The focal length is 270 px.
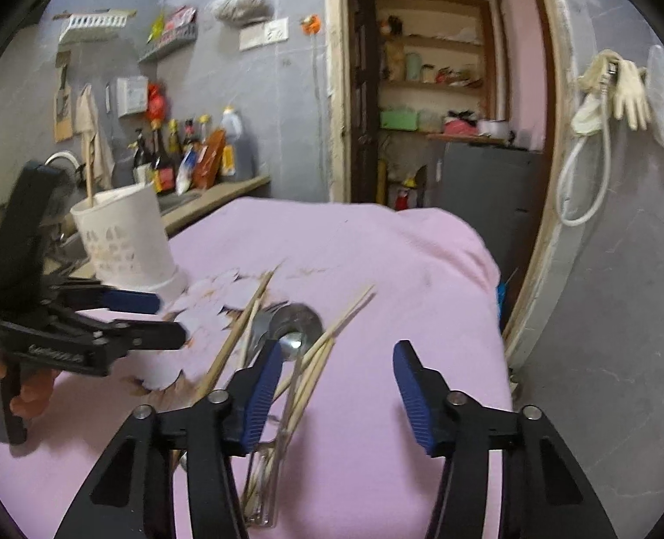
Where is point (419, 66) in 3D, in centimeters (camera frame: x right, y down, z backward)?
(60.9, -143.9, -142.1)

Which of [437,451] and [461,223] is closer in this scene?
[437,451]

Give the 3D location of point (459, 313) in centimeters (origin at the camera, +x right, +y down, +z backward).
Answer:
(11.4, 3.9, -21.8)

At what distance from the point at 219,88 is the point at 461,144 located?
922mm

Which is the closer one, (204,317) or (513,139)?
(204,317)

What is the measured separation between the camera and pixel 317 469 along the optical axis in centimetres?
11.5

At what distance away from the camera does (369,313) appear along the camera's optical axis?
0.232 meters

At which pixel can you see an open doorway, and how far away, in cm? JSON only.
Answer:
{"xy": [442, 116], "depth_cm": 156.6}

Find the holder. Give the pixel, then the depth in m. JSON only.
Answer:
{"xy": [127, 242], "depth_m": 0.215}

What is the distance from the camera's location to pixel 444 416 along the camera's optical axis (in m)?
0.069

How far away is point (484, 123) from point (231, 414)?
1.518 meters

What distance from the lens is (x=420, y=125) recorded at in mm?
1610

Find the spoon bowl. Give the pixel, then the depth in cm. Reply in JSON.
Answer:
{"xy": [293, 329], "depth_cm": 19.7}

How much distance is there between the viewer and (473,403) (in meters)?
0.069

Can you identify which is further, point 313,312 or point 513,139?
point 513,139

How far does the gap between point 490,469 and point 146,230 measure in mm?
339

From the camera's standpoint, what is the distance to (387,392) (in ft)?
0.519

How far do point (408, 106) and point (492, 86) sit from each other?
0.653m

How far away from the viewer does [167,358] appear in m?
0.180

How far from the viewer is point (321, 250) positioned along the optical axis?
0.335 metres
